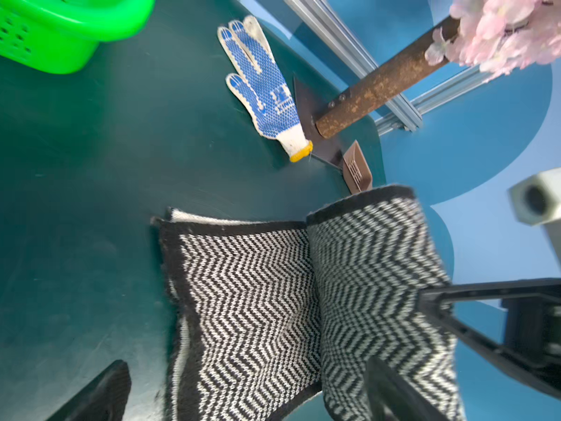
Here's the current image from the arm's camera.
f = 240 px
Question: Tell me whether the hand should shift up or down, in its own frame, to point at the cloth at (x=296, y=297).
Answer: down

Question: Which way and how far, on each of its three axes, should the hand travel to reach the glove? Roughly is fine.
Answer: 1 in to the right, 4 in up, 13 in forward

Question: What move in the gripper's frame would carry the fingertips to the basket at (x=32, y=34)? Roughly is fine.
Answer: 6 in to the left, 5 in up, 5 in forward

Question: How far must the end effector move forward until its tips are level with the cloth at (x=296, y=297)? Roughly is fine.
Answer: about 7 in

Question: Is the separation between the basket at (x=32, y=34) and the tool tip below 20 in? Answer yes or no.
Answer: yes

